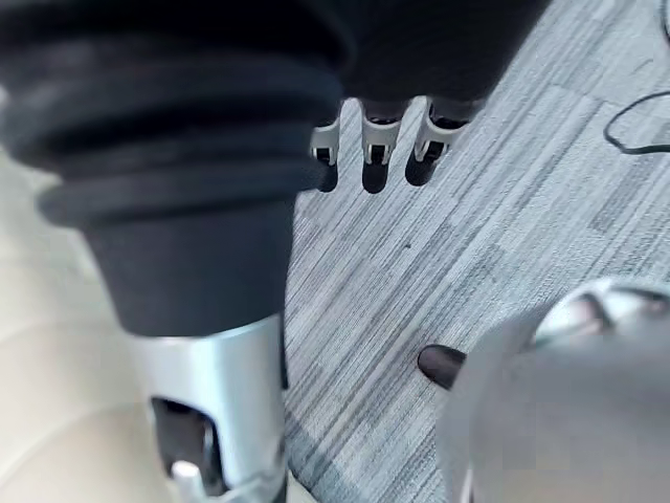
Along the camera's viewing axis, the point at (563, 86) is 22 in out.
Ranking the point at (416, 395) and the point at (486, 50) by depth, the farther comes out as the point at (416, 395).
The depth of the point at (509, 306) is 21 in.
